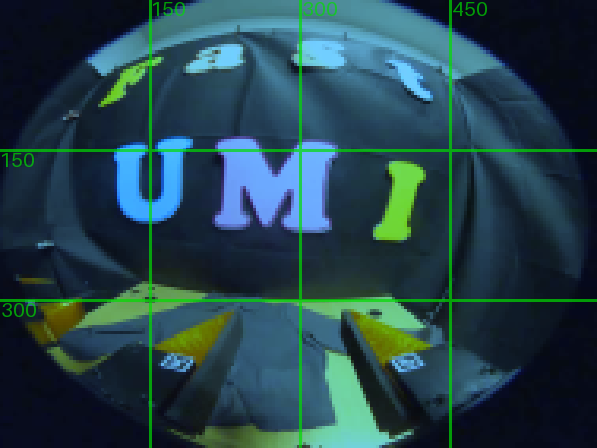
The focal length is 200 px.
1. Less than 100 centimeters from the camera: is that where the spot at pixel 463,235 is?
Yes.
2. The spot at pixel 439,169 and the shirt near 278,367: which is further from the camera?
spot at pixel 439,169
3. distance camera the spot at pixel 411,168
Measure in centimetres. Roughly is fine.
58
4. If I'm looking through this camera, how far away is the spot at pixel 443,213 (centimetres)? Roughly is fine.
64
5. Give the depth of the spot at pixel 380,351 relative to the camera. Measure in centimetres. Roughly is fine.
8
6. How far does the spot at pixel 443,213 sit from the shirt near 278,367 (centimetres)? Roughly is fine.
79
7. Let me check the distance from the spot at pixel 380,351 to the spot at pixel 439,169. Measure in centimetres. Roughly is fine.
78
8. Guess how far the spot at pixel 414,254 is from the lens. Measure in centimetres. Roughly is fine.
68
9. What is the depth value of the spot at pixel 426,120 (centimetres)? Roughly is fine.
55
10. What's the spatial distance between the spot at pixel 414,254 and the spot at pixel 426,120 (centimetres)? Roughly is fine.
60
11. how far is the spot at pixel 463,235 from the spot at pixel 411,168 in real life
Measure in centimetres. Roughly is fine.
43
